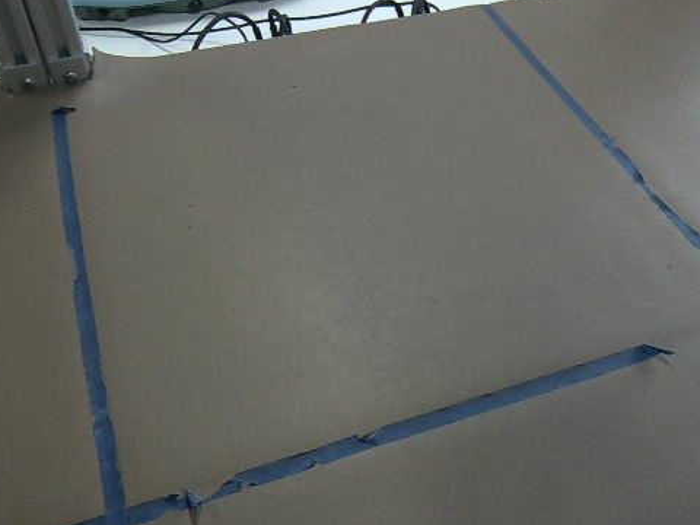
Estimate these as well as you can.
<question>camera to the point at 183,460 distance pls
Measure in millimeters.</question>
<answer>345 mm</answer>
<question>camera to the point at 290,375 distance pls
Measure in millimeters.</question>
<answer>381 mm</answer>
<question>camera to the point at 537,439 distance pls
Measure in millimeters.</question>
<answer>360 mm</answer>
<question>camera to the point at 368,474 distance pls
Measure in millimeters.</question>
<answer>343 mm</answer>
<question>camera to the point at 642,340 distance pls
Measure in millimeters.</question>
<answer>406 mm</answer>
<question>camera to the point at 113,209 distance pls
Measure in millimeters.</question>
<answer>467 mm</answer>
